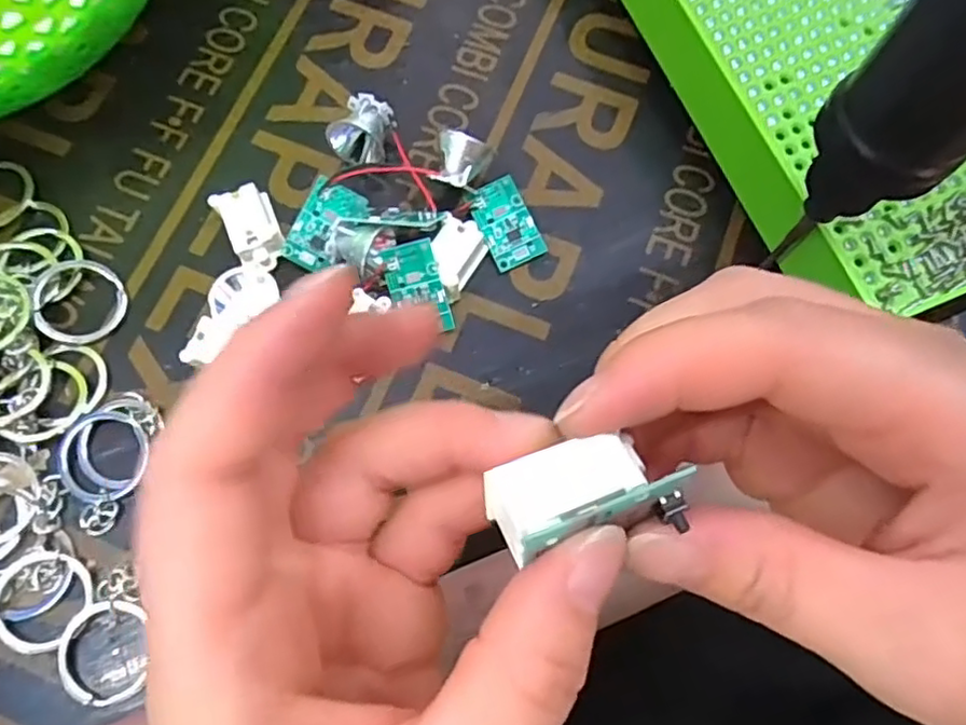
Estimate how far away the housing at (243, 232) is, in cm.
24.6
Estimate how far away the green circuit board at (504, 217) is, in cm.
25.1
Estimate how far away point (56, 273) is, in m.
0.237
